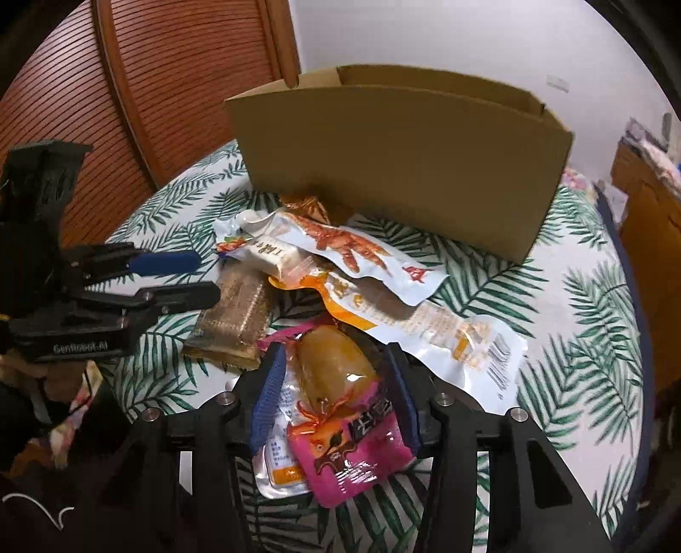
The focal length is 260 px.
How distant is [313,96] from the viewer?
165mm

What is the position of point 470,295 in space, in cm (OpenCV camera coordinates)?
(9.9, 0.9, 17.3)

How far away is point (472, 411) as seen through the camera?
7.0cm

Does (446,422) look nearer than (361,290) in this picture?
Yes

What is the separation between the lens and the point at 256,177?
282 mm

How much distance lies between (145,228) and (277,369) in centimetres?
33.1

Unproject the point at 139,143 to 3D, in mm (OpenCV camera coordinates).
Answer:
(-578, -411, 539)

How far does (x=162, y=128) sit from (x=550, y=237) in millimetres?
961

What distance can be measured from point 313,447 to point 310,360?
0.043 meters

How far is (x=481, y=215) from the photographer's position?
0.569 ft

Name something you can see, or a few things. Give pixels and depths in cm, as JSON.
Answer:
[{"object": "pink pouch", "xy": [345, 409], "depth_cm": 10.9}, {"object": "box", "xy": [400, 170], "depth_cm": 18.5}]

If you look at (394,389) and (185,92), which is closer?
(394,389)

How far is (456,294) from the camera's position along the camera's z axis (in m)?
0.175

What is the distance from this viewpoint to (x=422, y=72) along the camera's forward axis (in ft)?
0.882

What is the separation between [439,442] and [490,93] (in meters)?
0.393

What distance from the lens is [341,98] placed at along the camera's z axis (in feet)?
0.514

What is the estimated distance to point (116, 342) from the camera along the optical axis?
0.293 feet

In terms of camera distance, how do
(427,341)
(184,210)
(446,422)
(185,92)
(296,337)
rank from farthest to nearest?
(185,92) > (184,210) > (296,337) > (427,341) > (446,422)
